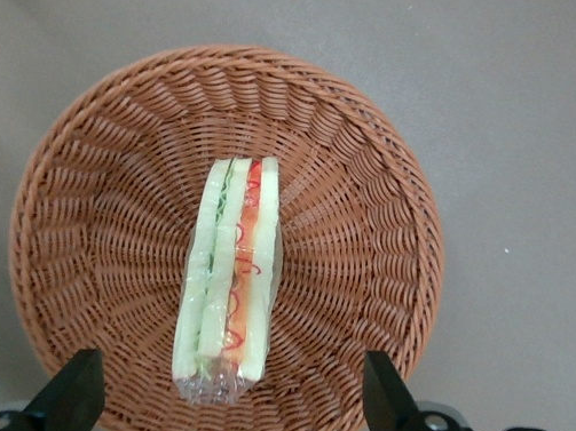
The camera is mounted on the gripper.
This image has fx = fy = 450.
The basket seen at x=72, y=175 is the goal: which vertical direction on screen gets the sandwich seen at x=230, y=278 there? Up.
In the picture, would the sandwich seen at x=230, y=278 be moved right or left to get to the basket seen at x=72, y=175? Left.
